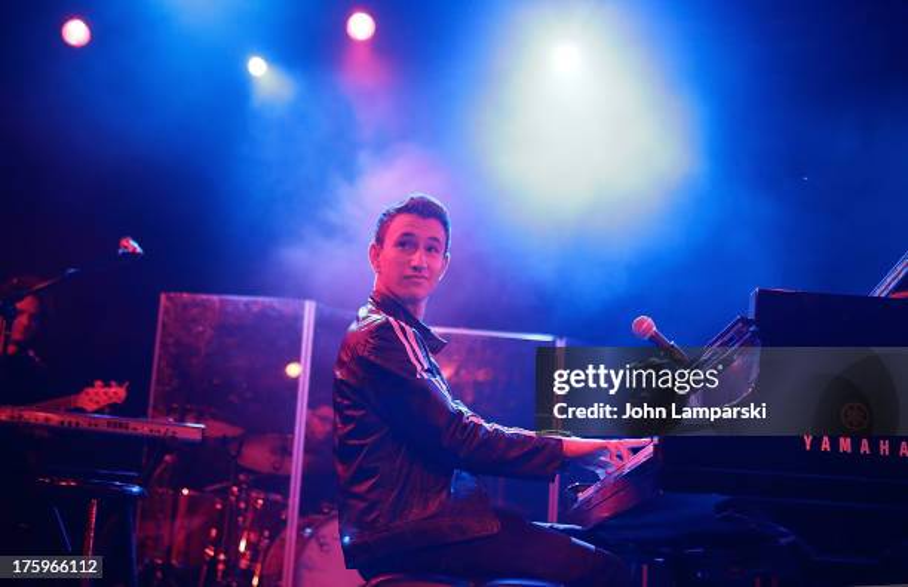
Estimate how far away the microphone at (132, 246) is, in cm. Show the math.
Opposite edges: (117, 250), (143, 250)
Real size across the view ≈ 15.3 cm
Apparent size = 143 − 117 = 26 px
Focal length ≈ 870 px
Distance from the camera = focal length × real size / apparent size = 870 × 15.3 / 26 = 512.0 cm
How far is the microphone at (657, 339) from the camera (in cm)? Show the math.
Opposite edges: (633, 320), (689, 360)
Real size across the view ≈ 21.2 cm
Apparent size = √((689 − 633)² + (360 − 320)²) = 69 px
Distance from the camera = focal length × real size / apparent size = 870 × 21.2 / 69 = 267.3 cm
